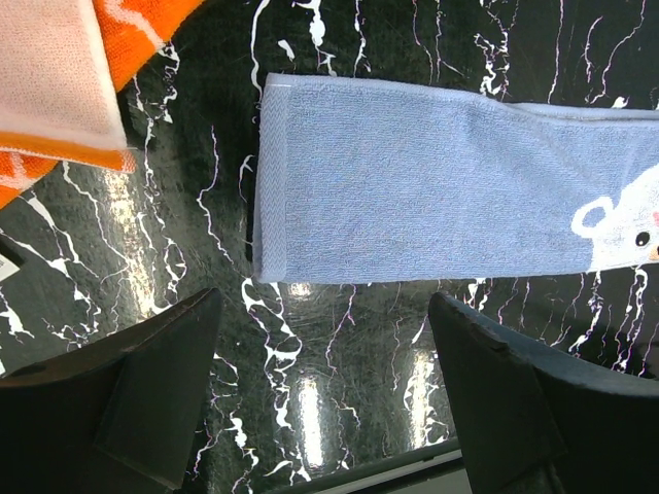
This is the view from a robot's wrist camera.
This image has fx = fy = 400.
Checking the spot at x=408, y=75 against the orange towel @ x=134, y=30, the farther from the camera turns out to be the spot at x=408, y=75.
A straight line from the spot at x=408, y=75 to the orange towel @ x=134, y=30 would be 5.8 inches long.
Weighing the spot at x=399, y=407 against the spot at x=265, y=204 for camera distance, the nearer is the spot at x=265, y=204.
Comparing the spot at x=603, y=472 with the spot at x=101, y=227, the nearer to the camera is the spot at x=603, y=472.
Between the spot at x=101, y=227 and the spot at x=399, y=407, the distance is 10.2 inches.
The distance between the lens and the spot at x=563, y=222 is 11.8 inches.
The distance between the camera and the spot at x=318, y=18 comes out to 8.4 inches.
